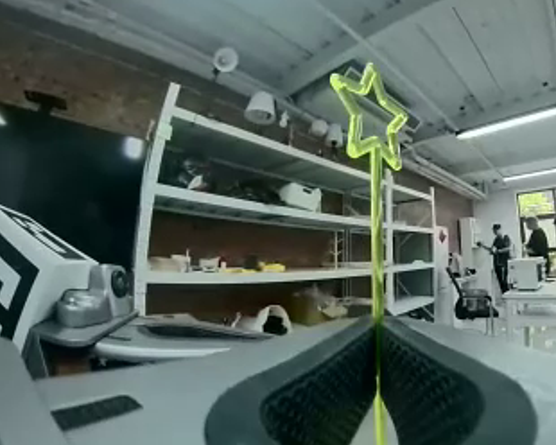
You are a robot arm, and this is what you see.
Give the 3D distance separating the spot at (486,88) and the spot at (445,221). Use meters.
Answer:
3.41
Say the depth of the spot at (273,284). Use meters.
Answer:
2.67
How far into the scene is the spot at (198,214), counting from the camera? Use meters.
Answer:
2.34
How far into the scene is the spot at (513,97), counting from the camera? Use meters.
Answer:
2.21
What is the direct line distance between the spot at (131,104) and the spot at (273,284)? Use meters.
Answer:
1.96
The spot at (542,345) closer than the spot at (445,221)?
Answer:
yep
What's the range from the camera to the spot at (486,88)? Use meters.
Answer:
2.21
